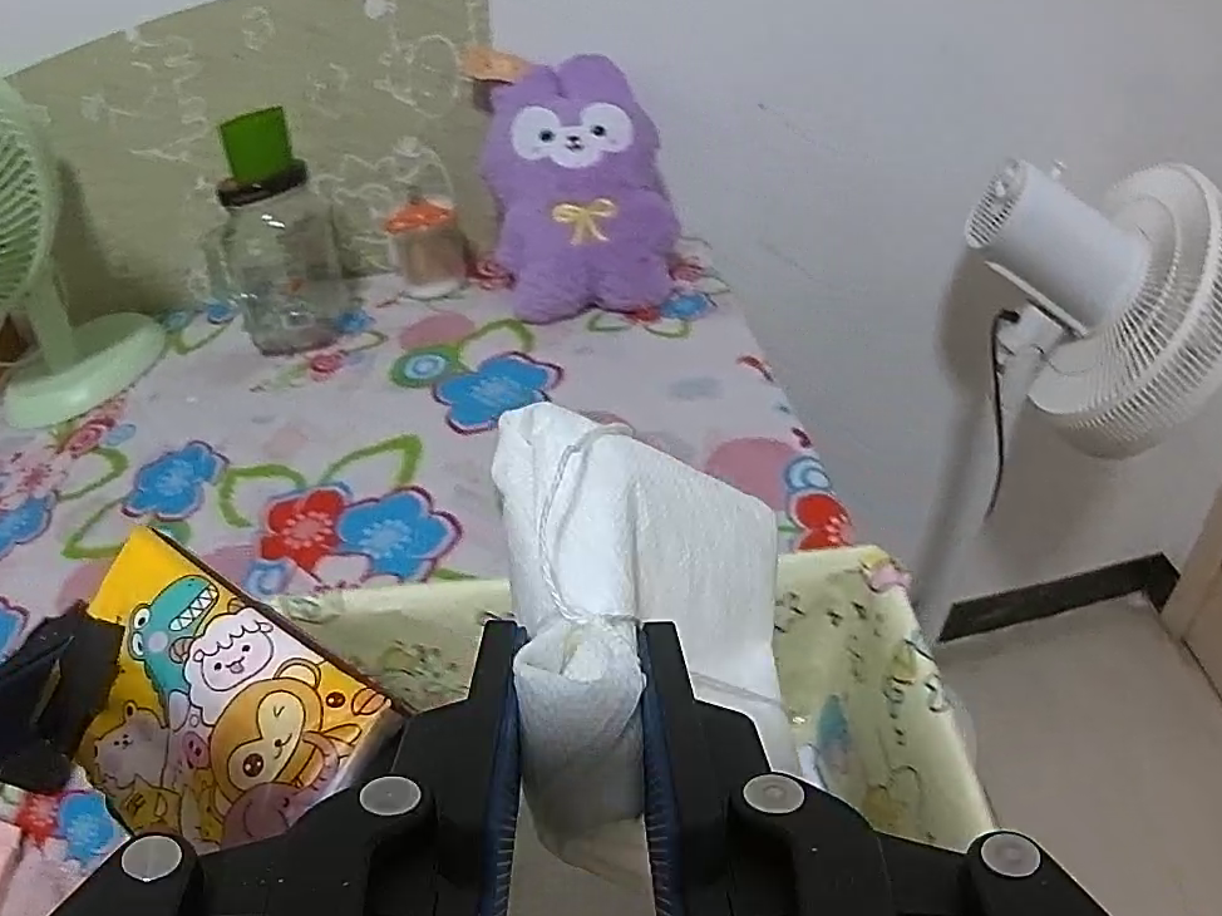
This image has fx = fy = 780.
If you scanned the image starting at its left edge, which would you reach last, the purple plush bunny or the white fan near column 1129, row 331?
the white fan
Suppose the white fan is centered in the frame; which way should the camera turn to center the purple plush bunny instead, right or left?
left
